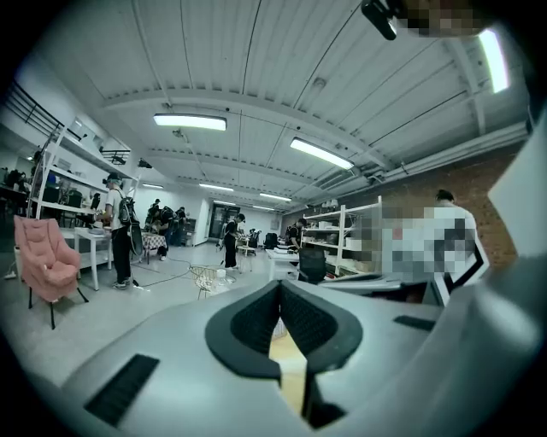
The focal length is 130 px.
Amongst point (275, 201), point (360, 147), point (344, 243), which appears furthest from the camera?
point (275, 201)

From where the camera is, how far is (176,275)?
2.207 m

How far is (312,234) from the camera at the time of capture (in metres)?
4.717

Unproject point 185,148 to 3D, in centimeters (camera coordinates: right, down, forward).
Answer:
(-226.8, -173.3, 266.8)

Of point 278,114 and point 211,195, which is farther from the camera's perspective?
point 211,195

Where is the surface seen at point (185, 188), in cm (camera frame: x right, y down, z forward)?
(-381.4, -118.1, 475.0)

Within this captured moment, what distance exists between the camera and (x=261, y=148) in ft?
8.759

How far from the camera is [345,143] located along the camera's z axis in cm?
184.4

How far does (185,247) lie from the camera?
14.565 ft

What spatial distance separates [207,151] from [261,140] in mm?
1523

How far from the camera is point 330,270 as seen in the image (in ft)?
10.808

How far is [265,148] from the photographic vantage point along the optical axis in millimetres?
2658

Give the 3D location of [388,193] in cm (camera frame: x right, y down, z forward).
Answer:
(256.3, -51.5, 234.1)

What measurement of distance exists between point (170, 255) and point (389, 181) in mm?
6152

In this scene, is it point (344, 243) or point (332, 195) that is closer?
point (344, 243)

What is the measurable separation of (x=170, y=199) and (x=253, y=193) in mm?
3623

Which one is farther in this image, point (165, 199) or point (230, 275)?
point (165, 199)

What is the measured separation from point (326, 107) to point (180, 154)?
3.605 metres

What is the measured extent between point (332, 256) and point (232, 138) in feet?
12.076

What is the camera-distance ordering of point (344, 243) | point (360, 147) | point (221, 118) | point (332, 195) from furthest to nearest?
point (332, 195) → point (344, 243) → point (360, 147) → point (221, 118)

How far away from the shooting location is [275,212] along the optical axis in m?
5.328

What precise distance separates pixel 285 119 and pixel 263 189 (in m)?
3.442

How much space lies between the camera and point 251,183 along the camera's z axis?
458.6 centimetres
